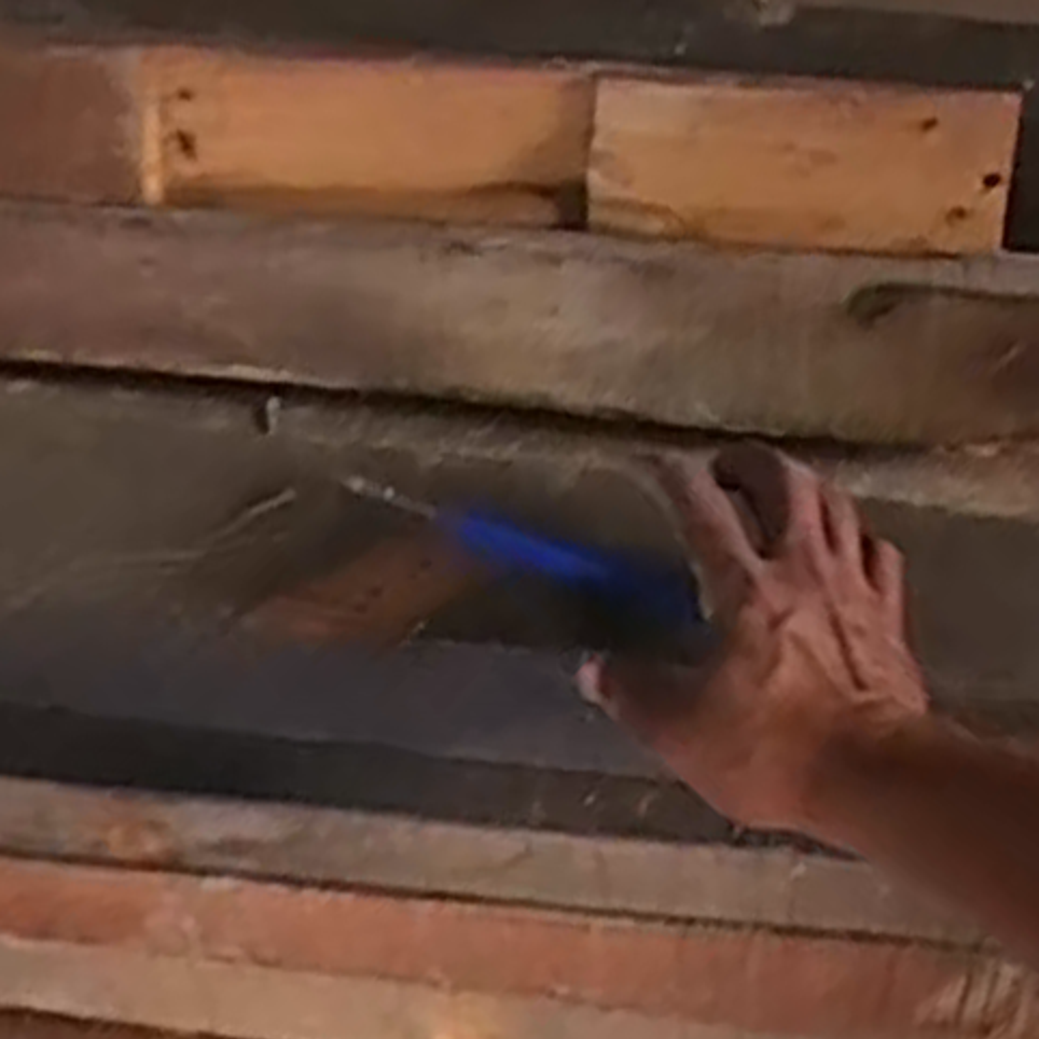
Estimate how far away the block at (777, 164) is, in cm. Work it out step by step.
Opposite edges: (587, 153), (1012, 178)
Actual size ≈ 20.2 cm
Size in pixels = √((1012 − 587)² + (178 − 153)²) = 426 px
Focal length ≈ 1720 px
Distance from the camera = focal length × actual size ÷ size in pixels = 1720 × 20.2 ÷ 426 = 81.6 cm
